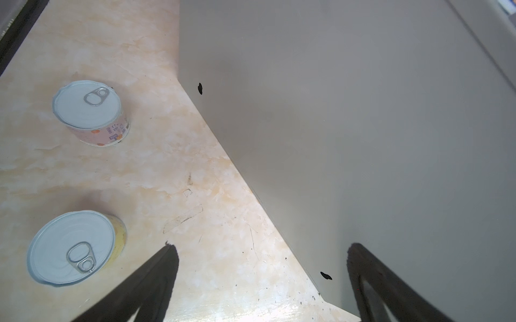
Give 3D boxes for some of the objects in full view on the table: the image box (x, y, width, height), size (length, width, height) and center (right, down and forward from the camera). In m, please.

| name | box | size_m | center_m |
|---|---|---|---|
| tin can | [52, 80, 78, 67] | [0.079, 0.073, 0.061] | [-0.250, -0.063, 0.281] |

